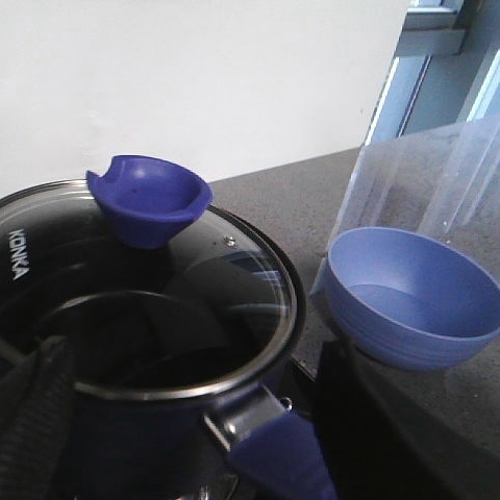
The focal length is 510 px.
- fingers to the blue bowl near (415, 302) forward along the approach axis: 33.2cm
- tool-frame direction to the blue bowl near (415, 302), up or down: Down
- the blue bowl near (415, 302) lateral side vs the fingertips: Right
